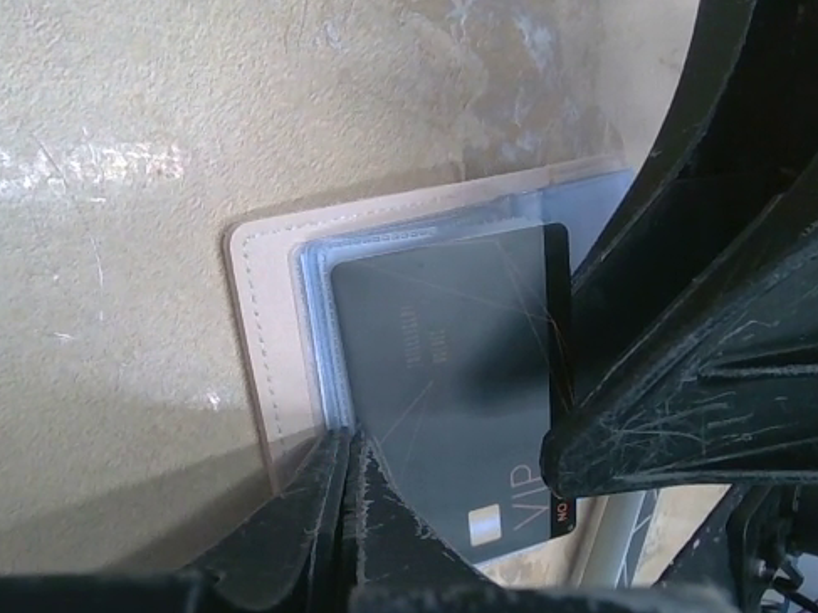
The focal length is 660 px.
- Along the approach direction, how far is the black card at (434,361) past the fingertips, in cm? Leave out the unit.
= 1.6
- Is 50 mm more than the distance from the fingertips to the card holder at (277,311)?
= yes
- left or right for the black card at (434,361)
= right
